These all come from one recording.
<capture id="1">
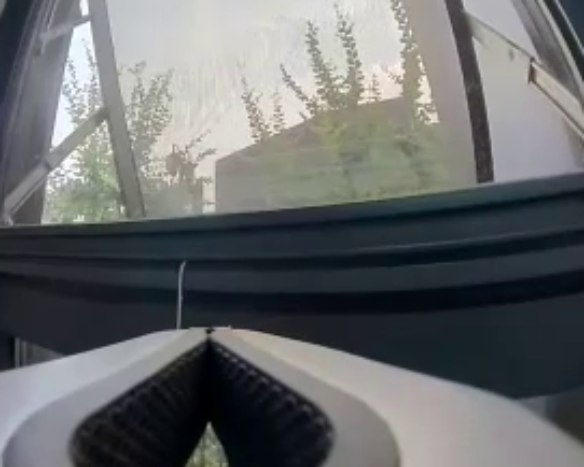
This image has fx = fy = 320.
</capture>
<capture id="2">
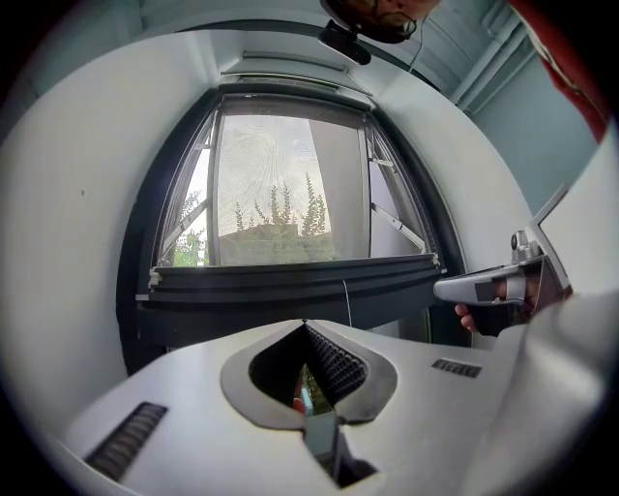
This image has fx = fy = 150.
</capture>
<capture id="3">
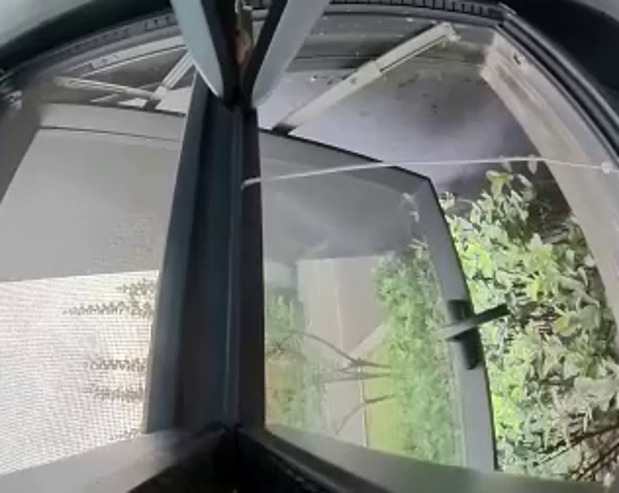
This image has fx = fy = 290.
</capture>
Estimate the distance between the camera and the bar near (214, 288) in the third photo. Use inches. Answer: 4.6 inches
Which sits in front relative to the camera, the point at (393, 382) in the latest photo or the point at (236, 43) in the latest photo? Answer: the point at (236, 43) in the latest photo
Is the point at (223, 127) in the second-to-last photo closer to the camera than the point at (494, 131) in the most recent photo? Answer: yes
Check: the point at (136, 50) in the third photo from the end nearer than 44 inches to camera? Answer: yes
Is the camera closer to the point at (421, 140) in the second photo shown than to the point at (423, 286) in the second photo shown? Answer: no
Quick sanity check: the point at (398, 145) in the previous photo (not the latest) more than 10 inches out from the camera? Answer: yes
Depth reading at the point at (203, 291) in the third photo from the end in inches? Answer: 9.2 inches
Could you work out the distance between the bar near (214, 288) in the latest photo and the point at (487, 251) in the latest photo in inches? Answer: 26.0 inches
